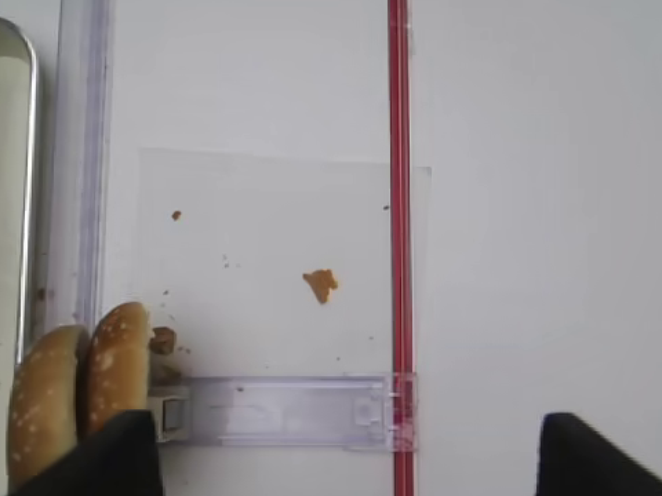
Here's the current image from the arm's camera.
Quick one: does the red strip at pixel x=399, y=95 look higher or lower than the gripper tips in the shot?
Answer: The red strip at pixel x=399, y=95 is higher in the shot.
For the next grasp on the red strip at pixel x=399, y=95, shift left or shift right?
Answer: Right.
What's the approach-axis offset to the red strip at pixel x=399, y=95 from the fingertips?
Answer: Something like 0.274 meters.
